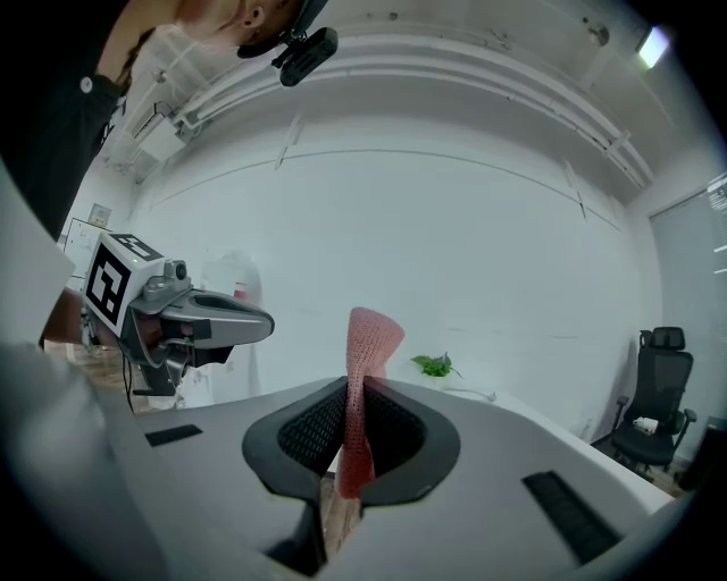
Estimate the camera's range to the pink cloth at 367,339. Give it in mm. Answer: Maybe 103 millimeters.
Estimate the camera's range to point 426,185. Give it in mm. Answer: Maybe 916 millimeters.
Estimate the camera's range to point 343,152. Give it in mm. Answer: Maybe 1016 millimeters.
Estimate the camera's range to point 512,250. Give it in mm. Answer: Maybe 813 millimeters.
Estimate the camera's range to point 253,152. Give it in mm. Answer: Maybe 1110 millimeters.
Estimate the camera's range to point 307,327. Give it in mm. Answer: Maybe 909 millimeters.
